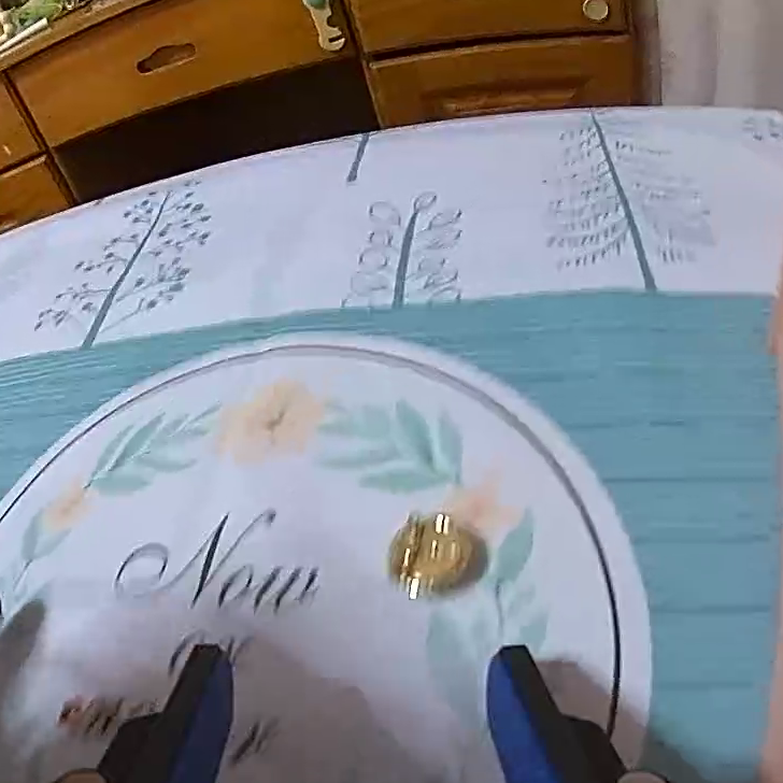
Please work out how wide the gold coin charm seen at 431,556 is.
Roughly 2.1 cm
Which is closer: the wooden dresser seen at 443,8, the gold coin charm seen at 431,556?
The gold coin charm
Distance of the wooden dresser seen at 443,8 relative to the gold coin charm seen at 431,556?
Roughly 74.7 cm
